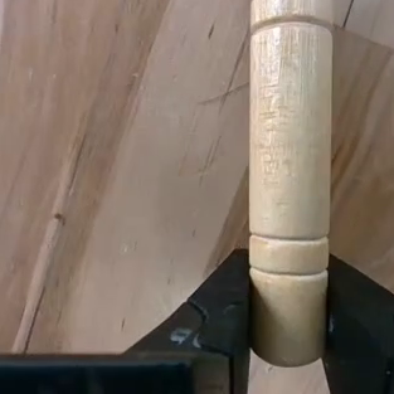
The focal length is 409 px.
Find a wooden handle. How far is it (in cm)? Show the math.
Position in the image: (288, 164)
Edge pixels: (249, 170), (330, 171)
Size in pixels = sqrt((330 - 249)^2 + (171 - 170)^2) = 81 px
Physical size: about 1.6 cm
Depth = focal length * physical size / size in pixels = 409 * 1.6 / 81 = 8.1 cm
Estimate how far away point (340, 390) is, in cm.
7.6
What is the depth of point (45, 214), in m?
0.11
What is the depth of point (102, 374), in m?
0.04
